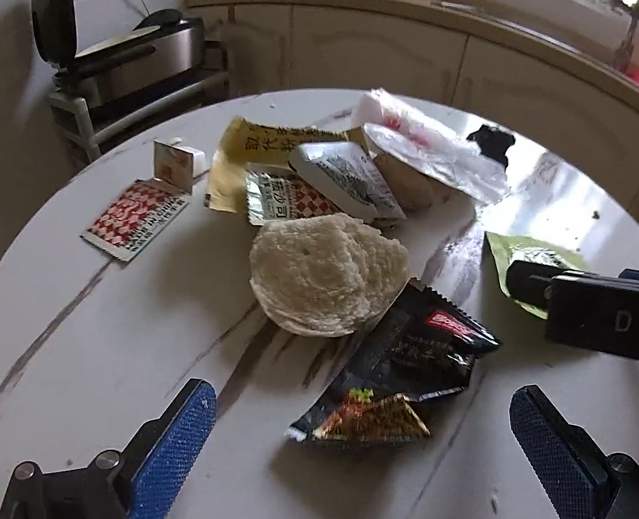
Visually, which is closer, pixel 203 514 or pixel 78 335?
pixel 203 514

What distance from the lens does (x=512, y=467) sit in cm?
15.6

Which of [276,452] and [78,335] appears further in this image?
[78,335]

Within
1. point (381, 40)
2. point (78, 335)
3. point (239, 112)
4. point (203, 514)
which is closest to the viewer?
point (203, 514)

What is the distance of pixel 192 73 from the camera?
84.4 cm

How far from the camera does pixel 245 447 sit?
0.548 feet

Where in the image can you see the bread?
(326, 275)

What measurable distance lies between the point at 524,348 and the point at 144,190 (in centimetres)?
33.7

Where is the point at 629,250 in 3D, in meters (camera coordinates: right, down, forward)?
(0.318, -0.017, 0.276)

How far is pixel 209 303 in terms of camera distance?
226 millimetres

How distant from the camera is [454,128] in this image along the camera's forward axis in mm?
406

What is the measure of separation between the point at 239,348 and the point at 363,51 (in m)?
0.792

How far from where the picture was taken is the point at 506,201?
1.014 feet

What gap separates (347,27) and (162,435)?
0.902 meters

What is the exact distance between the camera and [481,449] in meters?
0.165

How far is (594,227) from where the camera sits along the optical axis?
294 mm

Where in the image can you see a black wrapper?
[404, 365]

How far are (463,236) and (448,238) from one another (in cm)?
1.4

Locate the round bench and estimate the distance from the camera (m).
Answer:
[76,371], 0.188 m

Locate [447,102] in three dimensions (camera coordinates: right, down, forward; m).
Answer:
(0.276, -0.357, 0.723)
